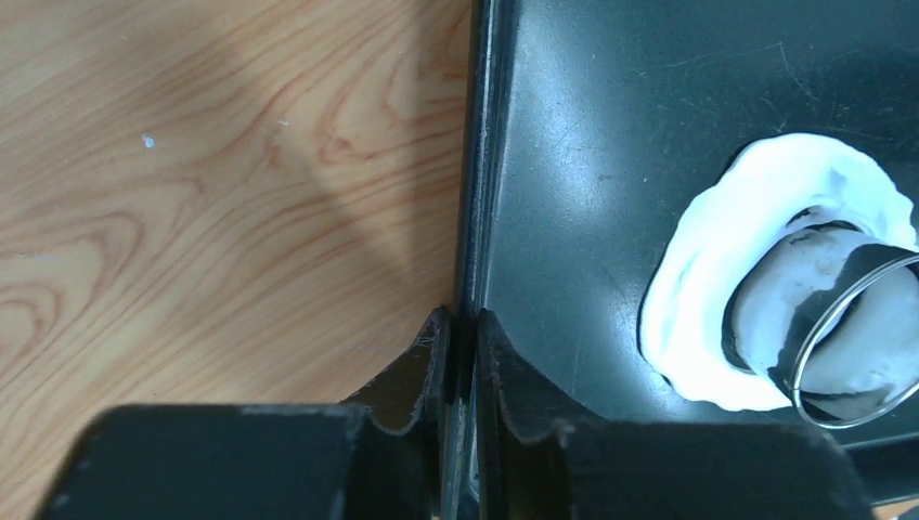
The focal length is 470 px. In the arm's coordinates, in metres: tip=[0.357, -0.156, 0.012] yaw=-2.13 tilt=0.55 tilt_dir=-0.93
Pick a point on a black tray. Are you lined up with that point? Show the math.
Black tray: at (564, 130)
Where the gripper would land: (460, 311)
Error right in the picture: about 0.030 m
Error up in the picture: about 0.058 m
Picture right, in the arm's axes = (cos(yaw), sin(yaw)) = (cos(-2.13), sin(-2.13)) = (-0.531, -0.848)
Picture up, in the arm's axes = (-sin(yaw), cos(yaw)) = (0.848, -0.531)
Move = error right * picture right + error up * picture up = 0.030 * (-0.531, -0.848) + 0.058 * (0.848, -0.531) = (0.033, -0.056) m
Target = tip + move = (0.357, -0.156) + (0.033, -0.056) = (0.390, -0.212) m
Length of the move = sqrt(0.033^2 + (-0.056)^2) = 0.065 m
Lined up (within 0.02 m)? 0.065 >= 0.02, so no
